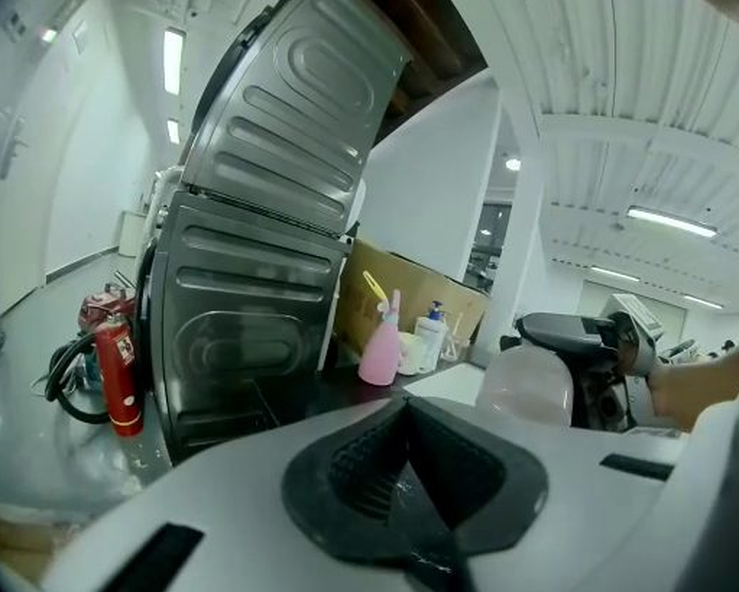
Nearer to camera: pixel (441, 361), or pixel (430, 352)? pixel (430, 352)
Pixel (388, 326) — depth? 478mm
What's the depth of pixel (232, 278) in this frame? 524mm
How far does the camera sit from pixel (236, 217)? 489mm
